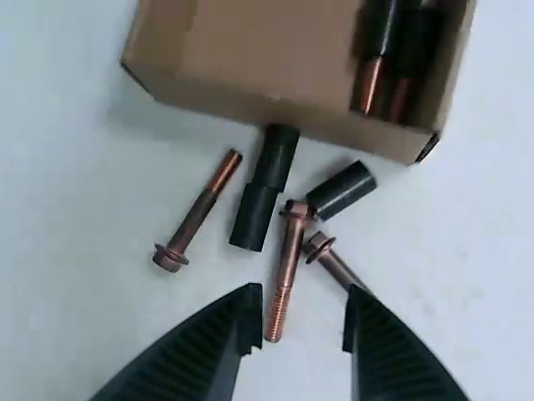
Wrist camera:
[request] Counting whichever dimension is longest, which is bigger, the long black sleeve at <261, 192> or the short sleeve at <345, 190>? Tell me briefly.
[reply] I'd go with the long black sleeve.
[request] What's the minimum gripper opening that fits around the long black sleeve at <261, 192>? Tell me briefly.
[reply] About 0.6 inches, judging by the image.
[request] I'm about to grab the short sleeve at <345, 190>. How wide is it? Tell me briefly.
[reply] That'd be about 0.6 inches.
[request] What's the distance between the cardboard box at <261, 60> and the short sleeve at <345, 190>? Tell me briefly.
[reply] Close to 3.5 inches.
